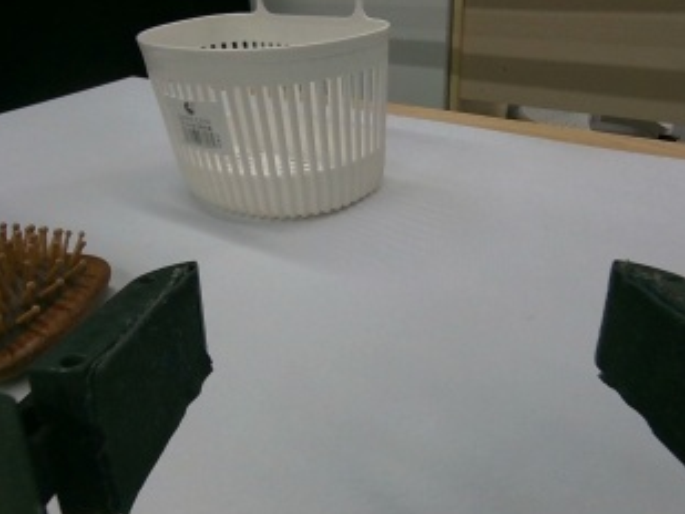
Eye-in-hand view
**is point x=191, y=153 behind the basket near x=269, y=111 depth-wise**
Yes.

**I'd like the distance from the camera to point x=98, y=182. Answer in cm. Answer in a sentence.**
Measured from the camera, point x=98, y=182 is 36.5 cm away.

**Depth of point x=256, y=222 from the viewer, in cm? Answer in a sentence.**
Point x=256, y=222 is at a depth of 29.8 cm.

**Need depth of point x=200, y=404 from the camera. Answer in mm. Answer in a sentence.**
Point x=200, y=404 appears at a camera distance of 183 mm.

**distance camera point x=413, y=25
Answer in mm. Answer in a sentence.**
From the viewpoint of this photo, point x=413, y=25 is 1412 mm away.

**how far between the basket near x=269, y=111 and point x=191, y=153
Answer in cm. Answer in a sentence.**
From the basket near x=269, y=111 to point x=191, y=153 it is 6.6 cm.

